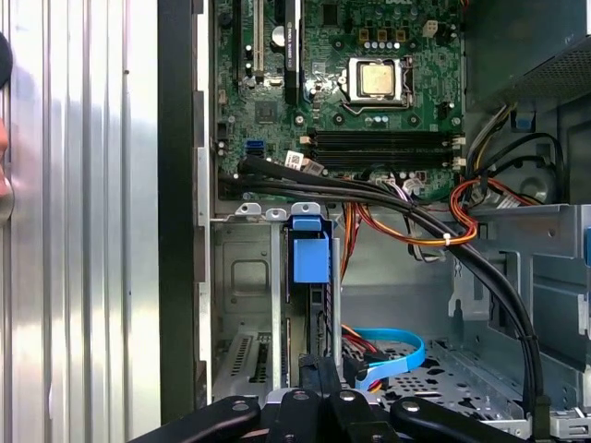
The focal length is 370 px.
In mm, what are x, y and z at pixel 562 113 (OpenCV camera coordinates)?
(274, -115, 371)

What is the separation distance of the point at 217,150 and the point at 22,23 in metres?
0.24

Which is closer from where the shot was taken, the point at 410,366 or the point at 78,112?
the point at 410,366

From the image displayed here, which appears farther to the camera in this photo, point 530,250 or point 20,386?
point 20,386

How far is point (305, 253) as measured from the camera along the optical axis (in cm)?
21.8

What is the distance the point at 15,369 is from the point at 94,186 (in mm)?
199

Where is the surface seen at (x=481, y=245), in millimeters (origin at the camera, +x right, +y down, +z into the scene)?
(172, 18, 335)

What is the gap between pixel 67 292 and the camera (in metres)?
0.37

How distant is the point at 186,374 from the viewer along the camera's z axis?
200 mm

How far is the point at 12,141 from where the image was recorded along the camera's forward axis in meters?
0.36

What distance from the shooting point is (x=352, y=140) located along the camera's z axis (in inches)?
13.95

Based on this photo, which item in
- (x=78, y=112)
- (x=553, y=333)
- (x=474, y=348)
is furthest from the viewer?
(x=78, y=112)

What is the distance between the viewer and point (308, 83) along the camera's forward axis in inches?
14.09

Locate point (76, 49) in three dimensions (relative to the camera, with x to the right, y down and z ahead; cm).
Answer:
(-22.4, -18.1, 36.9)

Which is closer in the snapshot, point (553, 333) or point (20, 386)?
point (553, 333)

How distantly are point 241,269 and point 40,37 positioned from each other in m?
0.31

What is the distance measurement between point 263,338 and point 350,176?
0.578ft

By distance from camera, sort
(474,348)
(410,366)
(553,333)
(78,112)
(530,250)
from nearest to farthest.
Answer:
(410,366) < (553,333) < (530,250) < (474,348) < (78,112)

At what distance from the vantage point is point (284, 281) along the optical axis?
0.727ft

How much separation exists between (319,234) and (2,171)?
1.094ft

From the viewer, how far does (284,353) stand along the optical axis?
0.22 meters

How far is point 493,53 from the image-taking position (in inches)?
12.80
